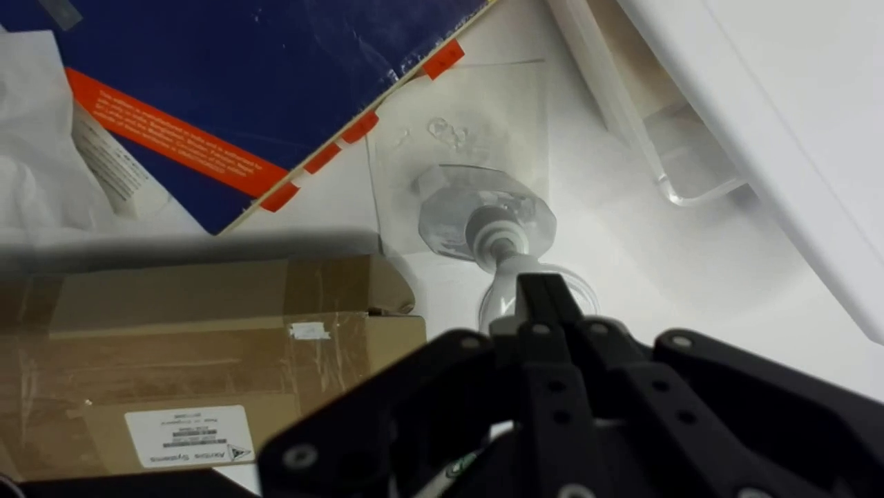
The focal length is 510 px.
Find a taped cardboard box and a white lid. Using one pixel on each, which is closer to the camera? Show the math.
Taped cardboard box: pixel (201, 353), depth ≈ 31.8 cm
White lid: pixel (815, 111), depth ≈ 23.9 cm
Depths: 23.9 < 31.8
Answer: white lid
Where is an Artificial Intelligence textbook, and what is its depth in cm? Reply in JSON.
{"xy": [262, 63], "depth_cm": 28.7}
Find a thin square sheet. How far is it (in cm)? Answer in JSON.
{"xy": [483, 90], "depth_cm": 34.3}
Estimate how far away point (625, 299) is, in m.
0.398
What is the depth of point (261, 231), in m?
0.359
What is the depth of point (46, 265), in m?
0.353
